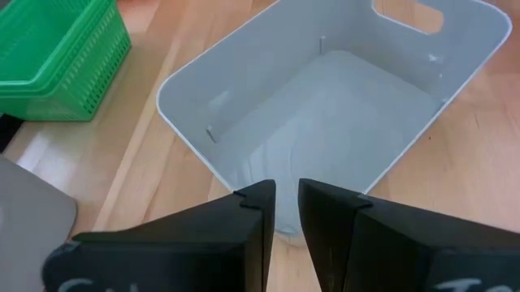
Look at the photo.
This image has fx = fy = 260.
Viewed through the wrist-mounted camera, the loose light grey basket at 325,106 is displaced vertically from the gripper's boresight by 0.3 inches up.
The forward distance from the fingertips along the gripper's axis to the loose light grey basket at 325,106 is 6.0 inches.
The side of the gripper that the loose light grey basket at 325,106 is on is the right.
